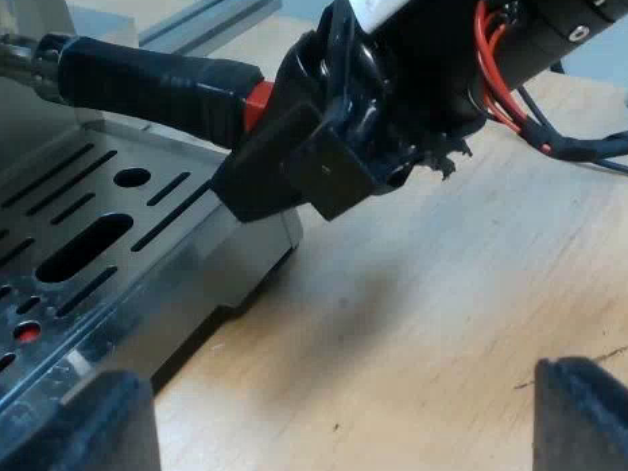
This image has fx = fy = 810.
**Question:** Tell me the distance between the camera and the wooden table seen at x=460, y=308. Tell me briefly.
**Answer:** That's 42.1 centimetres.

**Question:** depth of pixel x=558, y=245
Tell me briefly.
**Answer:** 46.3 centimetres or so.

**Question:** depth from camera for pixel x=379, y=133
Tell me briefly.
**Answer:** 22.8 centimetres from the camera.

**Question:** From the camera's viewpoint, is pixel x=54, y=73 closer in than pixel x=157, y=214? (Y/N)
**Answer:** Y.

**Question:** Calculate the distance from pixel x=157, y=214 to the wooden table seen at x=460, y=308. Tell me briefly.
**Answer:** Approximately 16.1 centimetres.

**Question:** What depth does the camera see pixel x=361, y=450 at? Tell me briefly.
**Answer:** 35.0 centimetres or so.

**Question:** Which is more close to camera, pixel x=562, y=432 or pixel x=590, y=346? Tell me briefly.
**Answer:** Pretty sure it's pixel x=562, y=432.

